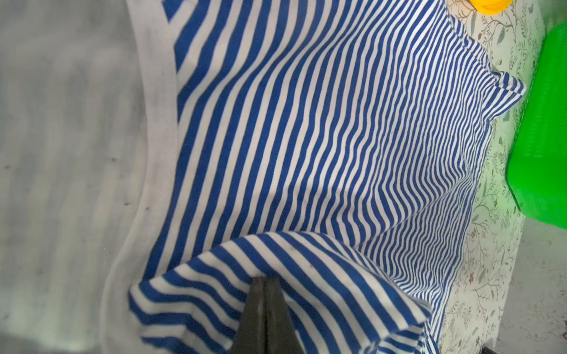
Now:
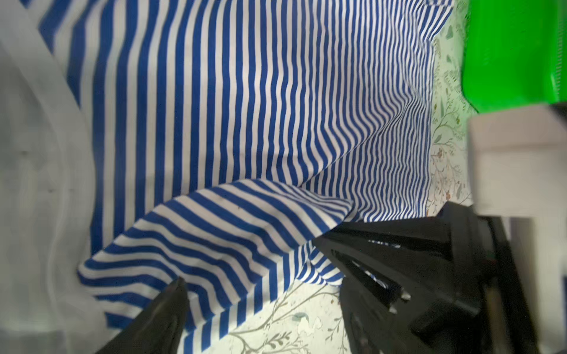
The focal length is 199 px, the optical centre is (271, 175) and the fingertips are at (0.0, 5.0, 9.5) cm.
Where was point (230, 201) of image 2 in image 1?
[302, 254]
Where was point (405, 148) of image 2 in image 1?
[445, 223]
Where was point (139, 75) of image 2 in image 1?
[236, 103]
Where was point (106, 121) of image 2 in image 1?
[195, 143]
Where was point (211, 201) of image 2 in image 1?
[283, 249]
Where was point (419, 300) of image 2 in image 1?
out of view
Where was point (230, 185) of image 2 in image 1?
[300, 235]
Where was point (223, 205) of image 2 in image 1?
[294, 258]
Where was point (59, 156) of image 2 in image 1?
[145, 170]
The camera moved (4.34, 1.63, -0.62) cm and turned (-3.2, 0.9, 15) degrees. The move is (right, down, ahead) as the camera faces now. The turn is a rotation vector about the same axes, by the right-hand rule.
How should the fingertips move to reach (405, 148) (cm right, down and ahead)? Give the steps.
Match in image 1: (445, 223)
Lens distortion: small
Without the rotation = (445, 223) rotated by (3.2, -0.9, -15) degrees = (444, 166)
Parallax in x = 444 − 405 = 39 px
Pixels from centre = 444 − 271 = 173 px
Depth = (focal length × move right − pixels from centre × move ahead) ÷ parallax = (199 × 4.34 − 173 × (-0.62)) ÷ 39 = (863.66 − (-107.26)) ÷ 39 = 970.92 ÷ 39 = 24.9 cm
Right of the camera ≈ 16.8 cm
Down from the camera ≈ -3.1 cm
From the fingertips = (right, down, depth) − fingertips = (16.8, -3.1, 24.9) − (0.0, 5.0, 9.5) = (16.8, -8.1, 15.4) cm
Would closing now pinch that exact spot? no
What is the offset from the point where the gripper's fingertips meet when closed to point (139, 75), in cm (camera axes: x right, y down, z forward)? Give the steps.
Match in image 1: (236, 103)
Lens distortion: small
Without the rotation = (236, 103) rotated by (3.2, -0.9, -15) degrees = (213, 102)
Parallax in x = 213 − 139 = 74 px
Pixels from centre = 213 − 271 = -58 px
Depth = (focal length × move right − pixels from centre × move ahead) ÷ parallax = (199 × 4.34 − (-58) × (-0.62)) ÷ 74 = (863.66 − 35.96) ÷ 74 = 827.7 ÷ 74 = 11.2 cm
Right of the camera ≈ -7.5 cm
Down from the camera ≈ -5.3 cm
From the fingertips = (right, down, depth) − fingertips = (-7.5, -5.3, 11.2) − (0.0, 5.0, 9.5) = (-7.5, -10.3, 1.7) cm
Would closing now pinch that exact spot? no
